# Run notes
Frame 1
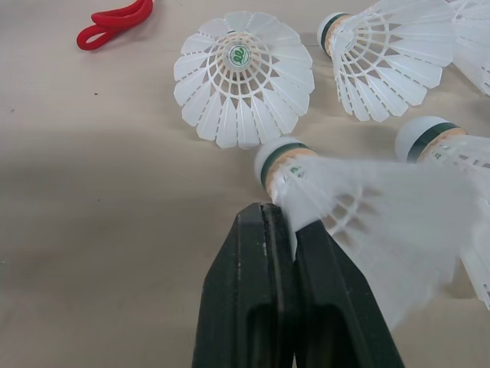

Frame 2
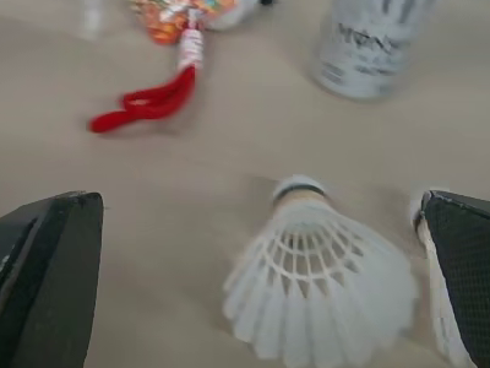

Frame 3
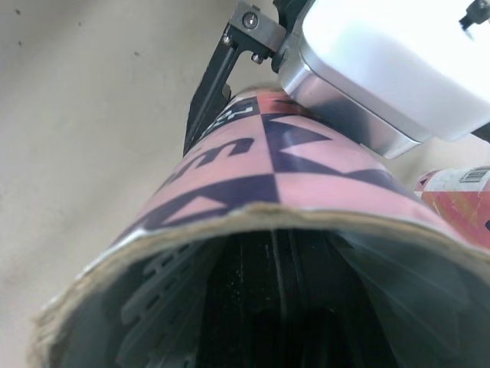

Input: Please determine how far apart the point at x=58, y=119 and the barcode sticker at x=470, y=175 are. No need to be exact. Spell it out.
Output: twenty-three centimetres
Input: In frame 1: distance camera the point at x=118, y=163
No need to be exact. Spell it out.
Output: fifteen centimetres
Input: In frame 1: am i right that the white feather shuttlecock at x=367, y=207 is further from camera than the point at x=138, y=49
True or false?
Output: false
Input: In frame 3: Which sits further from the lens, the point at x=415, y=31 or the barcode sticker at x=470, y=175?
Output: the barcode sticker at x=470, y=175
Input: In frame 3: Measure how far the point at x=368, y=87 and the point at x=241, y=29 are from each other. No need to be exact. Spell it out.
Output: six centimetres
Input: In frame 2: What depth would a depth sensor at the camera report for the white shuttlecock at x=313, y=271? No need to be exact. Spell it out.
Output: twenty-one centimetres
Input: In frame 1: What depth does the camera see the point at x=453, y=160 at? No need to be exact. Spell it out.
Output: twelve centimetres
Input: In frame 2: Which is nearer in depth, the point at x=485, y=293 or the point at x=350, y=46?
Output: the point at x=485, y=293
